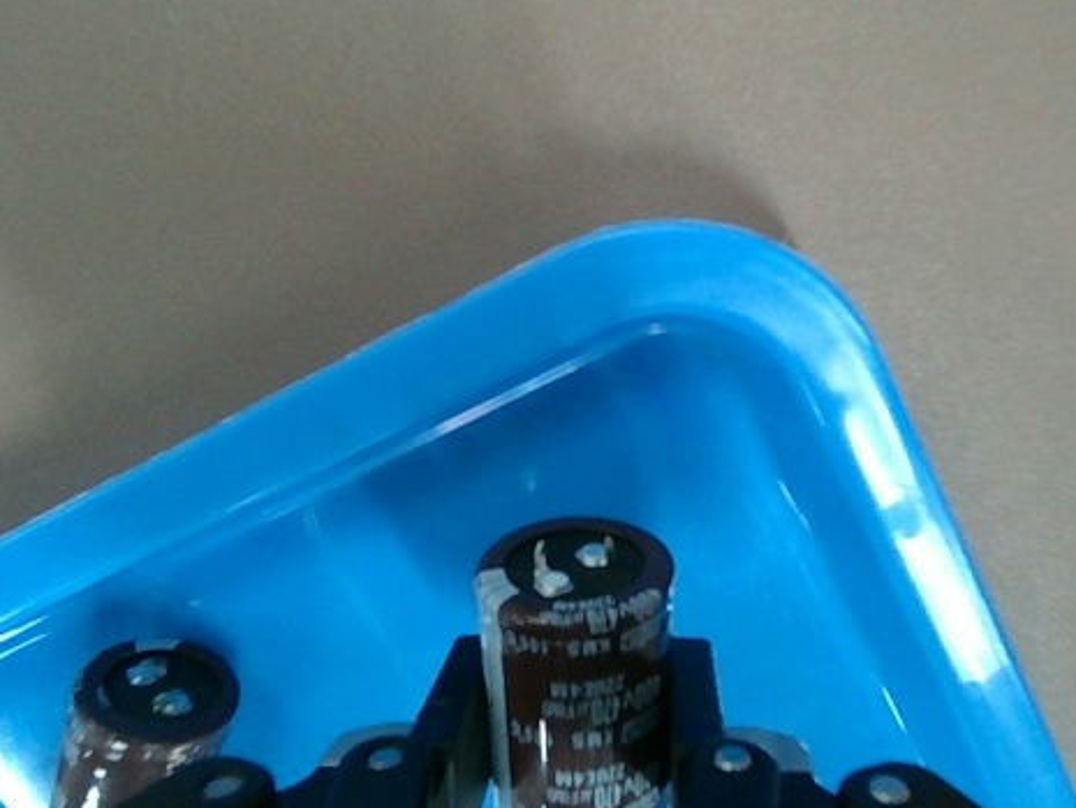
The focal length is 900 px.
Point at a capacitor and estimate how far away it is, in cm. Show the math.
Pixel: (570, 591)
Edge pixels: (489, 689), (667, 689)
Size in pixels = 667 − 489 = 178 px
Actual size ≈ 2.7 cm
Depth = focal length × actual size ÷ size in pixels = 900 × 2.7 ÷ 178 = 13.7 cm
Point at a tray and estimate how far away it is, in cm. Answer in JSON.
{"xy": [667, 378], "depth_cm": 16.9}
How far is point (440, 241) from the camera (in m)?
0.167
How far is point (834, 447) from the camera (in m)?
0.148
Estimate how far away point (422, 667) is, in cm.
19.0
